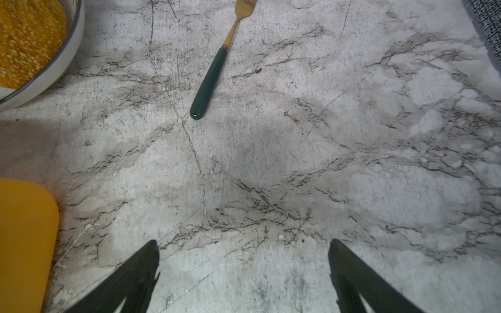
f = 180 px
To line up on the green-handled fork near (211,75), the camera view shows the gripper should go up.
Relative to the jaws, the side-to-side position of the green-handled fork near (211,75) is 3.7 cm left.
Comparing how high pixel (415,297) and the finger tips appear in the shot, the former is lower.
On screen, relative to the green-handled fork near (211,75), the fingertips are lower.
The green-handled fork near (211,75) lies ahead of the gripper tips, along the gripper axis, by 14.3 cm.
